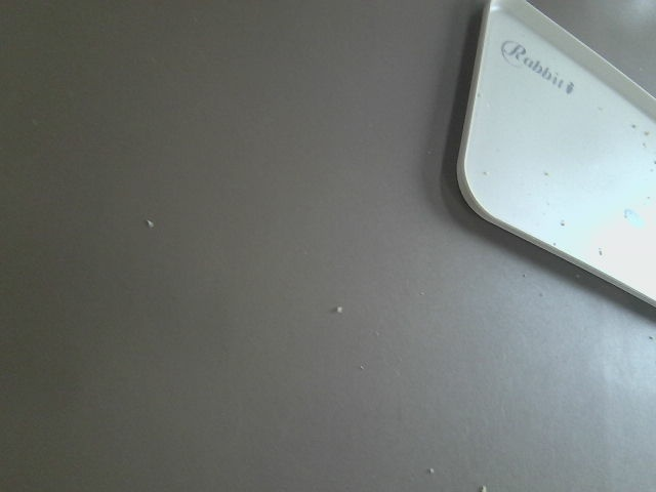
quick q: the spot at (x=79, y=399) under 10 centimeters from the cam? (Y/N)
N
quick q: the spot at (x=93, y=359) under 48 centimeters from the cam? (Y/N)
Y
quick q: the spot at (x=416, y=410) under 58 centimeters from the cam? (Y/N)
Y
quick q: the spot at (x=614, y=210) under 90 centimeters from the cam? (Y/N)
Y
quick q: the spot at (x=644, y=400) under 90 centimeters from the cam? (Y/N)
Y
